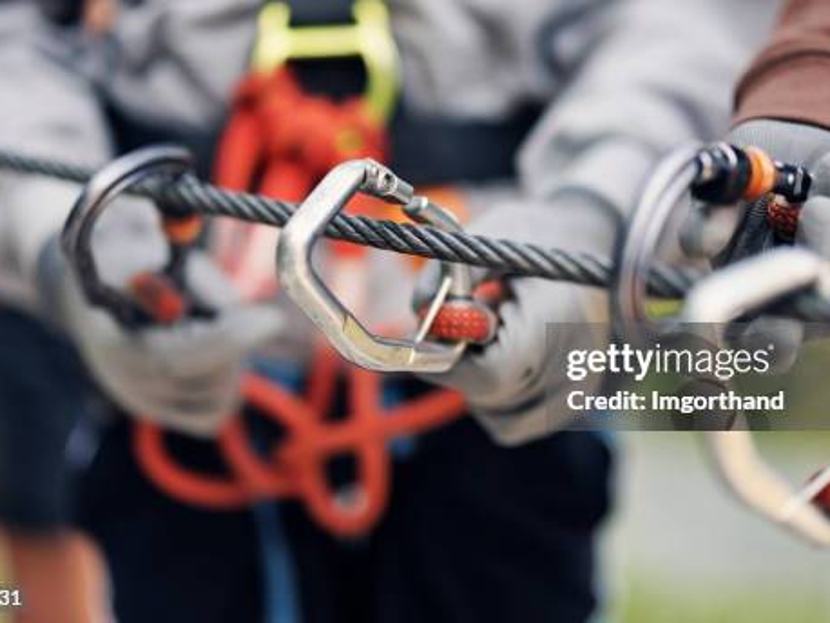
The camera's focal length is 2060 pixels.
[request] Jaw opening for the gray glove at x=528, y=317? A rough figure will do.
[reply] approx. 0.10 meters
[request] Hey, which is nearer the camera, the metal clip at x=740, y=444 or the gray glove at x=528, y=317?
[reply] the metal clip
